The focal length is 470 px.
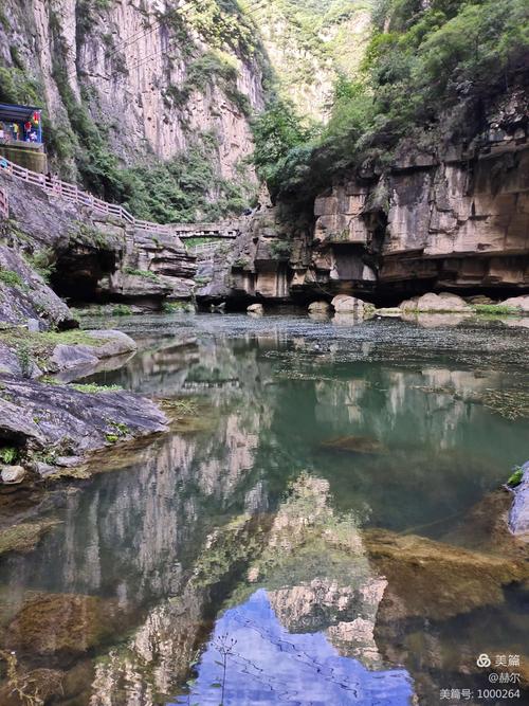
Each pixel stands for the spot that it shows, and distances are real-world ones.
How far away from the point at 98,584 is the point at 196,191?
54656 mm

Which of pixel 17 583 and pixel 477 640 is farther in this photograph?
pixel 17 583

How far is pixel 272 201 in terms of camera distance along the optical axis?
106ft

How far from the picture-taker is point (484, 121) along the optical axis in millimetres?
20688

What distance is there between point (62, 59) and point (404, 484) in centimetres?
4510

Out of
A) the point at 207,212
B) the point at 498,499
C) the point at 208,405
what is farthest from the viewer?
the point at 207,212

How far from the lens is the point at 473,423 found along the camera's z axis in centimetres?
627

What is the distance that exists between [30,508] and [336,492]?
265 cm

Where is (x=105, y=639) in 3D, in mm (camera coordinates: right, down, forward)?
(-807, 1454, 2363)

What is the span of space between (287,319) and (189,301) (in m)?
11.7

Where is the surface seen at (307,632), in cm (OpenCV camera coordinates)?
(23, 152, 253)

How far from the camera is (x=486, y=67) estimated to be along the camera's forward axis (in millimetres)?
19891

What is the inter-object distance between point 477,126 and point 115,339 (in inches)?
746

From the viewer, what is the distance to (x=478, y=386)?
26.7ft

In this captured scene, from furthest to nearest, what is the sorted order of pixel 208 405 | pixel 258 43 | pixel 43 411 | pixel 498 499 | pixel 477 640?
pixel 258 43, pixel 208 405, pixel 43 411, pixel 498 499, pixel 477 640

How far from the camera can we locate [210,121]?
59.2 meters

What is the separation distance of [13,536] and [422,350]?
10.8m

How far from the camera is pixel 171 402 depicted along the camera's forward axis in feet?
25.2

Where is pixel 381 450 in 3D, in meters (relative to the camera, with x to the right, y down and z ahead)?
(1.37, 1.14, 5.46)

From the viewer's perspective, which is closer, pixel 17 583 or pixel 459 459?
pixel 17 583

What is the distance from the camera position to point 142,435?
5719 millimetres

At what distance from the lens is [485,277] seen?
24.7 metres

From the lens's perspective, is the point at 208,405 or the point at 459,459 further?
the point at 208,405
